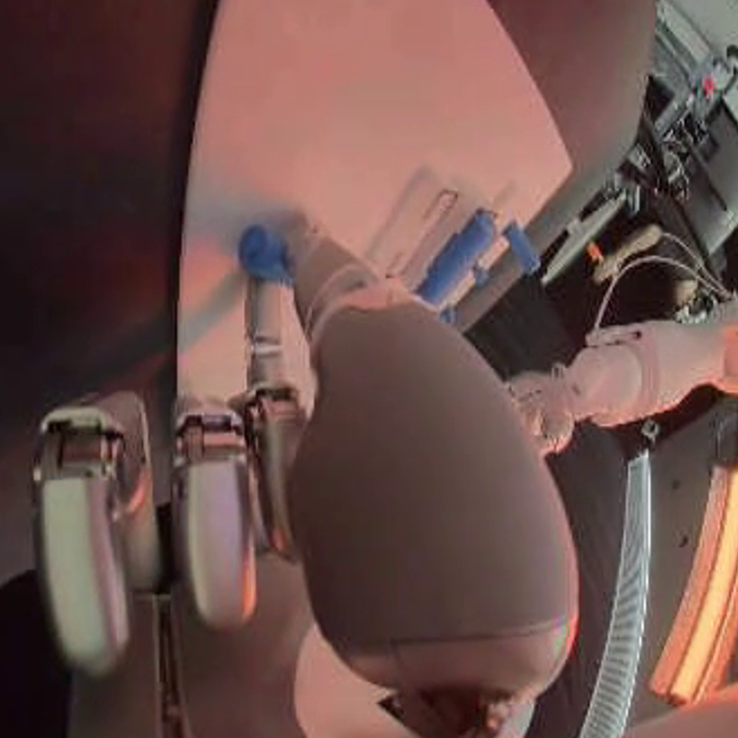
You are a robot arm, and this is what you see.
The distance from the camera to the surface at (395,216) exceeds that to the surface at (216,52) by 10.7 cm.
The range from the camera to the surface at (348,117) is 9.4 cm.
Going straight from the surface at (207,115) to the surface at (216,52) covers 1.5 cm.
Measured from the camera, the farther of the surface at (207,115) and the surface at (445,63) is the surface at (445,63).
